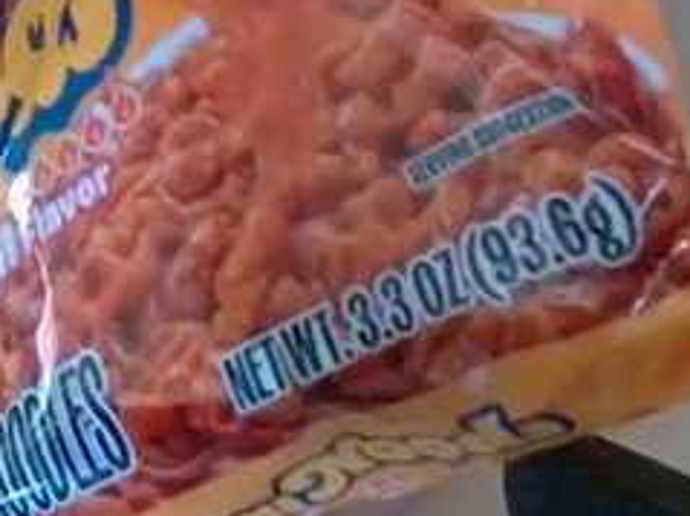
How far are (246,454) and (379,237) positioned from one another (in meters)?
0.03

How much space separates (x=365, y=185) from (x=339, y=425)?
1.09 inches

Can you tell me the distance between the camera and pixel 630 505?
88 millimetres

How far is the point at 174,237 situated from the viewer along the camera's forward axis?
0.12 metres

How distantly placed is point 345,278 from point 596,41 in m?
0.04

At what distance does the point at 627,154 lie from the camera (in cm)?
10.4

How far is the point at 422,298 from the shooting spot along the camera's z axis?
0.10m

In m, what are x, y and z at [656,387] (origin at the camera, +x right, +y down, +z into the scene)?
(0.030, 0.013, 0.101)

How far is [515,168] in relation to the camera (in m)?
0.11

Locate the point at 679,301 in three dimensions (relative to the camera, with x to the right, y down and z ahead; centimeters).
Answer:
(3.1, 0.4, 9.8)

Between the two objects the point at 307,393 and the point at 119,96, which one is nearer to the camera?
the point at 307,393

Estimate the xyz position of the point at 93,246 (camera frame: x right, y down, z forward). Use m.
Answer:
(-0.035, -0.002, 0.127)

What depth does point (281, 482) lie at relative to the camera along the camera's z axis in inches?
4.53

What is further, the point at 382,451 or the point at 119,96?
the point at 119,96

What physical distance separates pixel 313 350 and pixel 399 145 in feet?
0.08

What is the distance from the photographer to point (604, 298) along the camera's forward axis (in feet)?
0.33

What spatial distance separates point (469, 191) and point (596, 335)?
0.065 ft

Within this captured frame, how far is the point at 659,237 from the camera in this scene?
0.10 m

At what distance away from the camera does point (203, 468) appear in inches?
4.49
